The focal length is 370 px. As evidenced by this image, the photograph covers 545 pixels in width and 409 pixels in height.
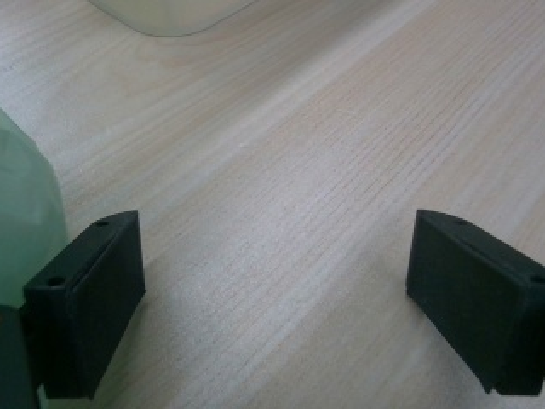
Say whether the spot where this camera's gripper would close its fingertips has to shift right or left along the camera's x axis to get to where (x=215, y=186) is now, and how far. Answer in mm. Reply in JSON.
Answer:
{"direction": "left", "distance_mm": 21}

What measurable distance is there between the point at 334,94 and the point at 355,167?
36 mm

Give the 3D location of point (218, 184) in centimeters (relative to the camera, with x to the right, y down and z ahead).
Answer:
(-1.8, -0.7, 12.4)

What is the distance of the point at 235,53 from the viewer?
0.16 meters

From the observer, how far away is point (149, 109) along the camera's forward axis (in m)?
0.14

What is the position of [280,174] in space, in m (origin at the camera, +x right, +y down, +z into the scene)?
(0.002, -0.010, 0.128)

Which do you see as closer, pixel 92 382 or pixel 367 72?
pixel 92 382

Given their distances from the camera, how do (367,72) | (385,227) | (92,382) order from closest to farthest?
1. (92,382)
2. (385,227)
3. (367,72)

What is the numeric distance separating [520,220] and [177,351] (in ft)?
0.37

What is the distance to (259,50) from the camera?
0.16 metres

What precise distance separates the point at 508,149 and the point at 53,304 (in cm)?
14.9

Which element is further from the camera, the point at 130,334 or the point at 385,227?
the point at 385,227

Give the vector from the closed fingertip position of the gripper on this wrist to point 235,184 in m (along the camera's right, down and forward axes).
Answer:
(-0.014, -0.014, 0.011)

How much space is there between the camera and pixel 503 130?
142 millimetres

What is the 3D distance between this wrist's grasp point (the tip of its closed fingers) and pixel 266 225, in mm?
5

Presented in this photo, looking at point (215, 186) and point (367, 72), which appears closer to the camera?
point (215, 186)

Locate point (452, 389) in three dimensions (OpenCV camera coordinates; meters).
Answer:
(0.045, 0.047, 0.097)

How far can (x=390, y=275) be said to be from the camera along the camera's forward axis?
11.1 cm

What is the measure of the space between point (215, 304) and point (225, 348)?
1.2 centimetres

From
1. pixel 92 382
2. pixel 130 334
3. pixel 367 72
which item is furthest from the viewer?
pixel 367 72

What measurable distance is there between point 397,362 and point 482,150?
83 millimetres

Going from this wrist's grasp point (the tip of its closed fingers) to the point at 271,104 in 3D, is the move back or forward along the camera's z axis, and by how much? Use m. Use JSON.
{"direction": "forward", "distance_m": 0.030}

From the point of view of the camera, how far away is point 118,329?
74 mm

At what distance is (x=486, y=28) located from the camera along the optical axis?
173 millimetres

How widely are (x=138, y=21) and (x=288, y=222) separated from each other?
0.371ft

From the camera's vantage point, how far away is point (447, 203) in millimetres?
125

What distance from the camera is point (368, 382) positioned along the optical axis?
0.316ft
